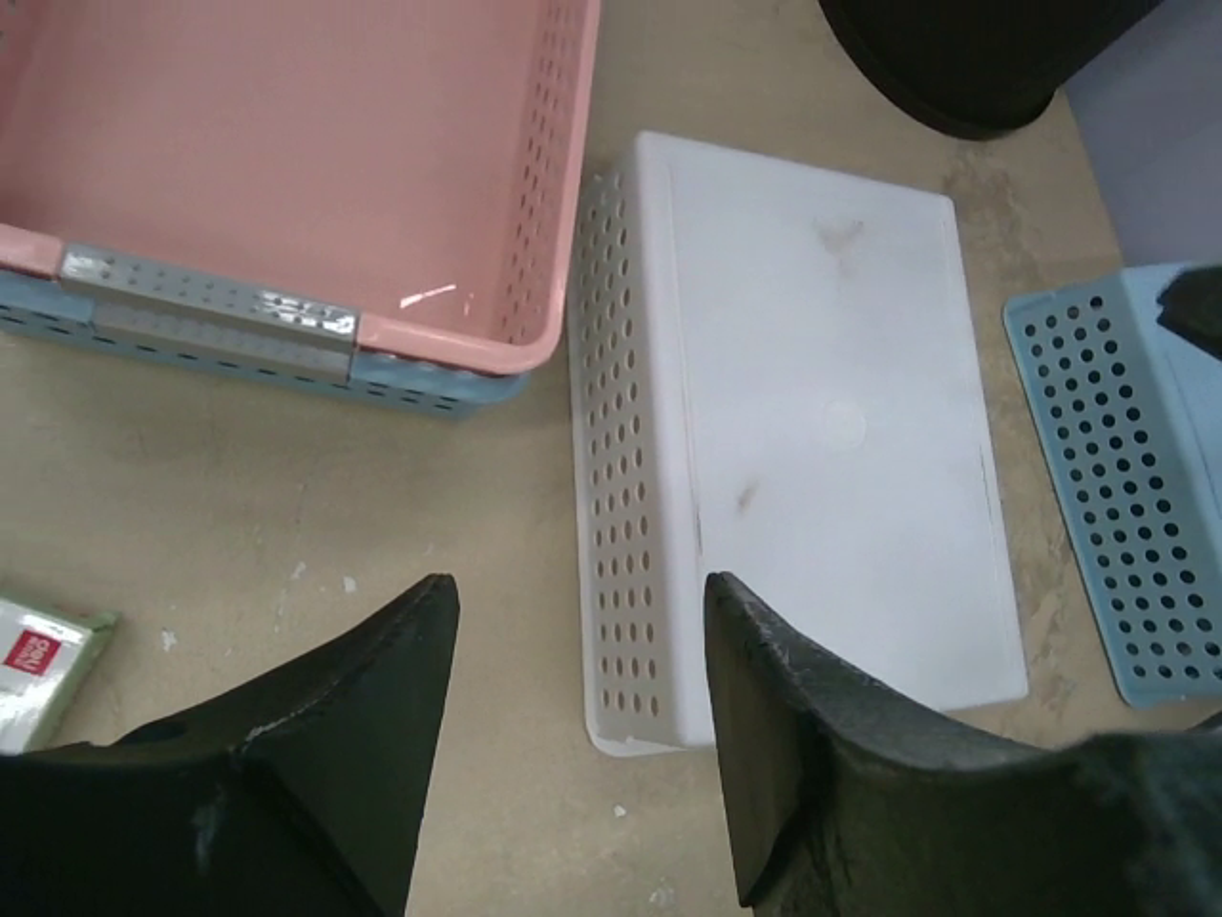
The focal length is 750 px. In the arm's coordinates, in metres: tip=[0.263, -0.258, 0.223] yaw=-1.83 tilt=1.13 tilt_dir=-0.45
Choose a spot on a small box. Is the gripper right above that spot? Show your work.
Small box: pixel (39, 660)
Where the gripper would land: (428, 631)
Error right in the image ≈ -0.135 m
Error up in the image ≈ -0.013 m
Image right, in the arm's axes = (cos(yaw), sin(yaw)) = (cos(-1.83), sin(-1.83)) = (-0.256, -0.967)
Image up, in the arm's axes = (-sin(yaw), cos(yaw)) = (0.967, -0.256)
Move = error right × image right + error up × image up = -0.135 × (-0.256, -0.967) + (-0.013) × (0.967, -0.256) = (0.022, 0.134) m
Goal = tip + move = (0.263, -0.258) + (0.022, 0.134) = (0.285, -0.124) m
Length of the move = √(0.022² + 0.134²) = 0.136 m
Lined up (within 0.02 m)? 0.136 ≥ 0.02, so no
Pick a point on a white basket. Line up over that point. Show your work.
White basket: pixel (821, 423)
Where the gripper would land: (428, 631)
Error right in the image ≈ 0.156 m
Error up in the image ≈ 0.090 m
Image right, in the arm's axes = (cos(yaw), sin(yaw)) = (cos(-1.83), sin(-1.83)) = (-0.256, -0.967)
Image up, in the arm's axes = (-sin(yaw), cos(yaw)) = (0.967, -0.256)
Move = error right × image right + error up × image up = 0.156 × (-0.256, -0.967) + 0.090 × (0.967, -0.256) = (0.047, -0.174) m
Goal = tip + move = (0.263, -0.258) + (0.047, -0.174) = (0.310, -0.432) m
Length of the move = √(0.047² + (-0.174)²) = 0.180 m
Lined up before moving (within 0.02 m)? 0.180 ≥ 0.02, so no
